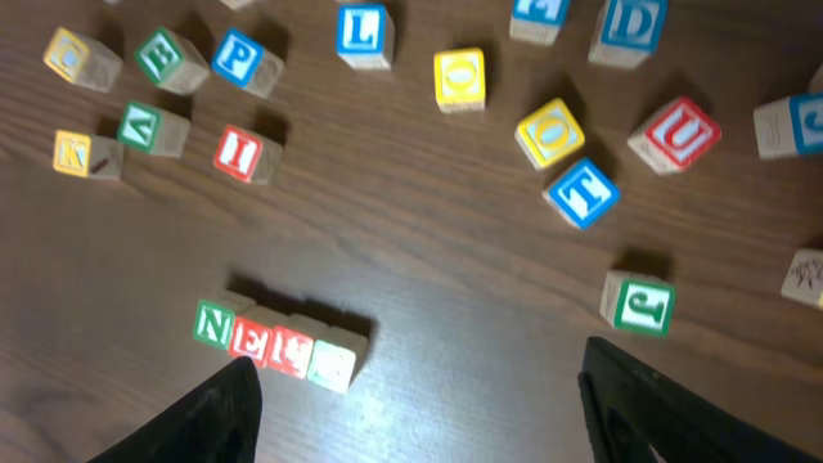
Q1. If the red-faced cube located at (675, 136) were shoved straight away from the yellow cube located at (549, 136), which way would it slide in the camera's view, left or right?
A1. right

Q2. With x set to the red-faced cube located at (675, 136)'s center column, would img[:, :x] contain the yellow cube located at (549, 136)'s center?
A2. yes

